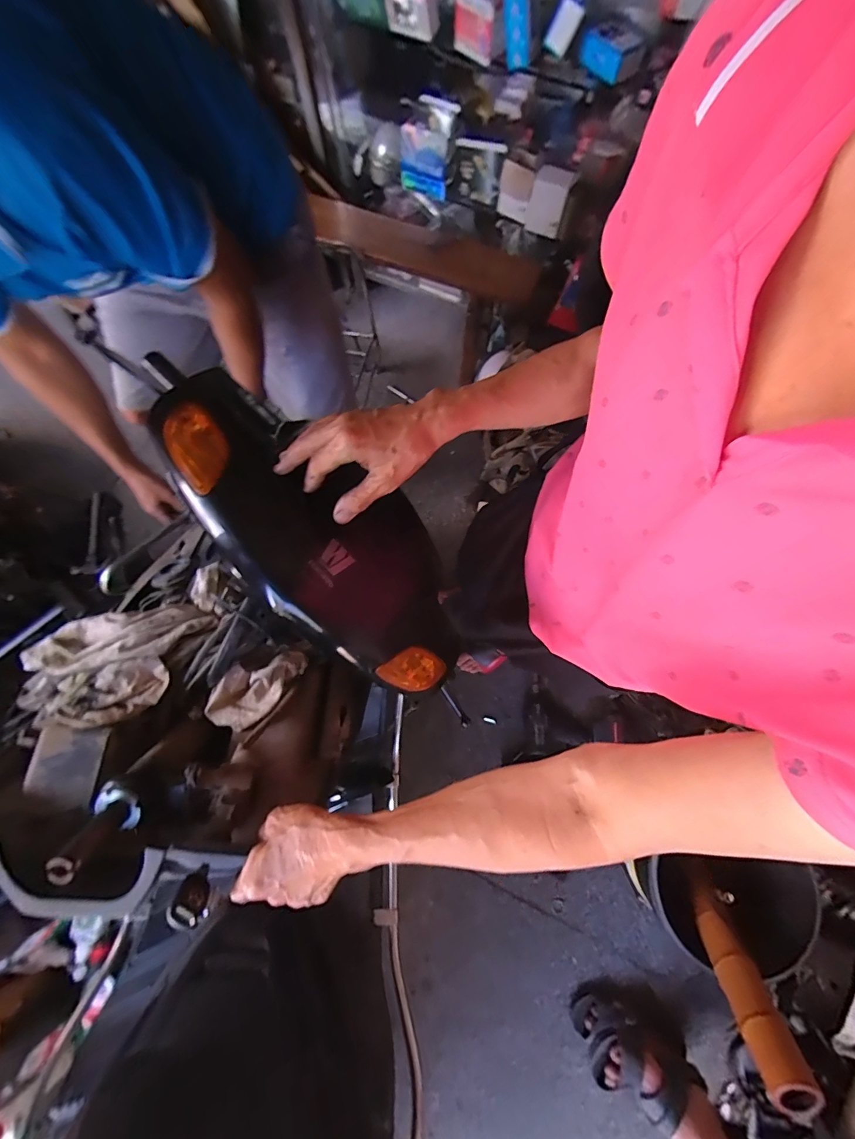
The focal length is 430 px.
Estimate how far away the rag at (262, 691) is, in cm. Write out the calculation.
Endpoints: (289, 649), (218, 726)
Real size ≈ 13.0 cm
Size in the image = sqrt((289 - 218)^2 + (726 - 649)^2) = 105 px
Depth = focal length * real size / size in the image = 430 * 13.0 / 105 = 53.2 cm
